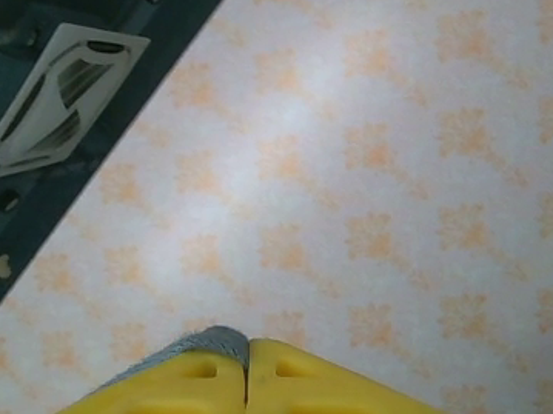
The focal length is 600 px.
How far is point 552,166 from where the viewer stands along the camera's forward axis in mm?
589

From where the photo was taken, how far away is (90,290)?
71.7cm

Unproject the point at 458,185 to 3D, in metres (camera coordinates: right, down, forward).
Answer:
(0.181, -0.023, 0.610)

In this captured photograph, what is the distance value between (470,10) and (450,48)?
4.1 centimetres

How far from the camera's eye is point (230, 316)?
68.6 centimetres

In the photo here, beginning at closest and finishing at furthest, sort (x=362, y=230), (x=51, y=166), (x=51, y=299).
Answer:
(x=362, y=230)
(x=51, y=299)
(x=51, y=166)

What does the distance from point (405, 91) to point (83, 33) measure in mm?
2368

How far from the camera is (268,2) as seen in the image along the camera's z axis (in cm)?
61.4

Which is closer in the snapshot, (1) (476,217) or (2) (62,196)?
(1) (476,217)

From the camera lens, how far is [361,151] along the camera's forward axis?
0.624 meters

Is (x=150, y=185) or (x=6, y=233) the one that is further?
(x=6, y=233)

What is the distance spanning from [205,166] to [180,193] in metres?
0.042

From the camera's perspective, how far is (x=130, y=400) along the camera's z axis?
74 mm

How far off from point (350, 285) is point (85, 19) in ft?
8.176

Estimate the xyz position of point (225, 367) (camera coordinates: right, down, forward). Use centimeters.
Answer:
(-0.7, 2.1, 8.3)

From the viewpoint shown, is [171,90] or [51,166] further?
[51,166]

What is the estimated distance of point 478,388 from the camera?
0.642 meters

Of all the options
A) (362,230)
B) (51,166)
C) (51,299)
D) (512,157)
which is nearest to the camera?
(512,157)

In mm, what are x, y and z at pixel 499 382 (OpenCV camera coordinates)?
(224, 175, 636)

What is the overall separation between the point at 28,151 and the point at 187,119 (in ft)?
8.623

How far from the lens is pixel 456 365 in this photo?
0.643 metres

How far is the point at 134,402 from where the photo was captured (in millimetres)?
74

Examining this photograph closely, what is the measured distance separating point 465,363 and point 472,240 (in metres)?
0.128
